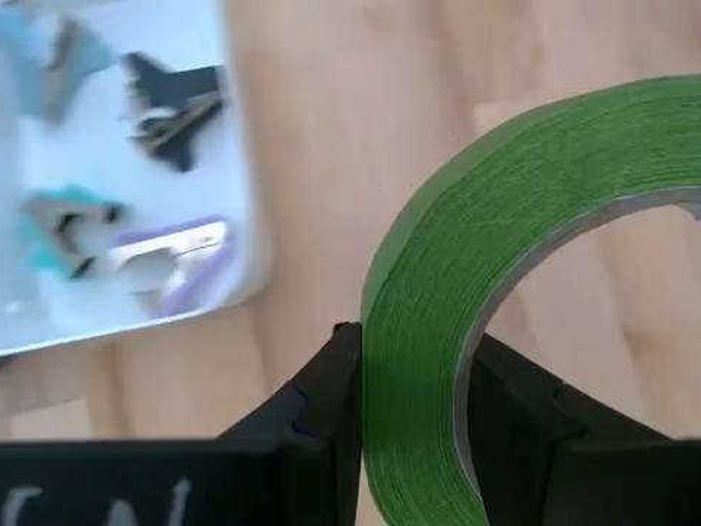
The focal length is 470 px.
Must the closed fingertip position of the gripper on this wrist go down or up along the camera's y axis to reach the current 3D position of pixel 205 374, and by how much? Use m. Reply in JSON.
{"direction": "down", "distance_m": 0.038}

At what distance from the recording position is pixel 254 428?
0.061m

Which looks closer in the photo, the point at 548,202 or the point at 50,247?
the point at 548,202

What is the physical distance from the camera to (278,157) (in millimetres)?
260

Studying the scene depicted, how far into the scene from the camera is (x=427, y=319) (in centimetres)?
8.5

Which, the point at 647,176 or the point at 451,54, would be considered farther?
the point at 451,54

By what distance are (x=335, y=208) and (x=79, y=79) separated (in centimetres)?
15.4

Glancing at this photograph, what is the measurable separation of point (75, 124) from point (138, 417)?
0.525 ft

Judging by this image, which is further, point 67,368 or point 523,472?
point 67,368

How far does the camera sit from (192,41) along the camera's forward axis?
0.265 m

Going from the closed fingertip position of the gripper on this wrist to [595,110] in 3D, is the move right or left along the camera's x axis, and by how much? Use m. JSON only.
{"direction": "right", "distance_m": 0.026}

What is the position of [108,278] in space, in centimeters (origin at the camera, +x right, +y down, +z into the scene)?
(-12.6, 0.8, 25.1)

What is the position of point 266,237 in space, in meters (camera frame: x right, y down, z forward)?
(-0.044, -0.013, 0.251)

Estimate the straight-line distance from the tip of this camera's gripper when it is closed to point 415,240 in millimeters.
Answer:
37

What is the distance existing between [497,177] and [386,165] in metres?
0.182

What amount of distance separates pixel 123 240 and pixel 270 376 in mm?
100

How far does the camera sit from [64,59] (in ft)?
0.796

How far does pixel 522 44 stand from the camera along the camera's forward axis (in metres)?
0.261

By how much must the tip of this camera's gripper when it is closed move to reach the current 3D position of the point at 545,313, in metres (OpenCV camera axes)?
(0.088, 0.006, 0.135)

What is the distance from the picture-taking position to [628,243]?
0.246 metres

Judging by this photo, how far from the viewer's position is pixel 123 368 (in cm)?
25.0

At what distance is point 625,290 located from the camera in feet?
0.798

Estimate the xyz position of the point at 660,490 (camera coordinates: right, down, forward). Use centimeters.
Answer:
(2.8, 2.0, 4.0)

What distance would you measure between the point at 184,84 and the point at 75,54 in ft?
0.180

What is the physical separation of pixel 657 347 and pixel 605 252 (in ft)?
0.185
